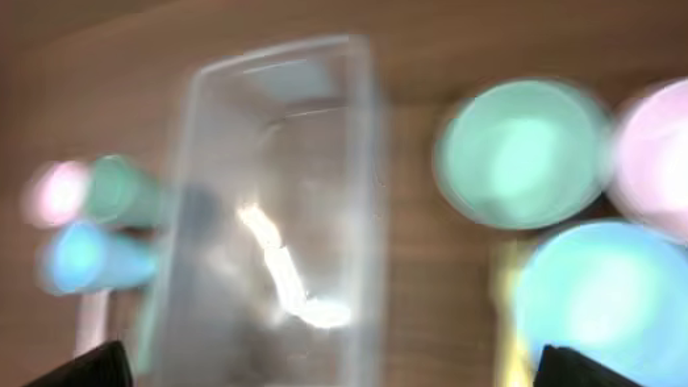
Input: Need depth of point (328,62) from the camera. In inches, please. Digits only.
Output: 15.4
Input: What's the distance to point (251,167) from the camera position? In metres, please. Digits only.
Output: 0.484
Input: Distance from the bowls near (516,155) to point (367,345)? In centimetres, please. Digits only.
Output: 21.1
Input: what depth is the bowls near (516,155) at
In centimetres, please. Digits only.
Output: 37.4
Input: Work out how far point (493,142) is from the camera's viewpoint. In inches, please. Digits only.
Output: 15.1
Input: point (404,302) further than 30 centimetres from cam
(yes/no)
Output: Yes
